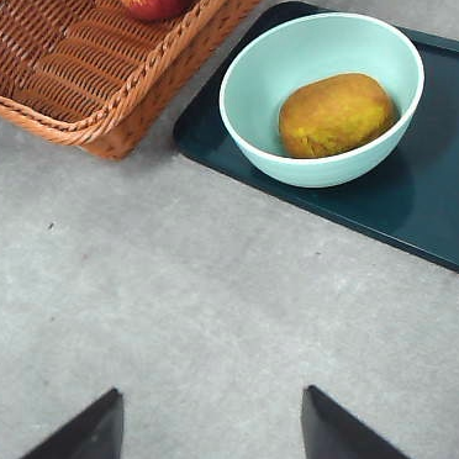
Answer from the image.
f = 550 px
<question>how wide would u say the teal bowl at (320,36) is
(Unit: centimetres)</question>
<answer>Around 12.1 centimetres.</answer>
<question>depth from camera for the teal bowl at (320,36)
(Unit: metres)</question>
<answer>Around 0.370 metres.</answer>
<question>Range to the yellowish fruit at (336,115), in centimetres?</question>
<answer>Around 33.6 centimetres.</answer>
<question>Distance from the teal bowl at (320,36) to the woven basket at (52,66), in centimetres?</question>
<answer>Around 24.2 centimetres.</answer>
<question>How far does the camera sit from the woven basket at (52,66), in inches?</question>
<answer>Around 19.2 inches.</answer>
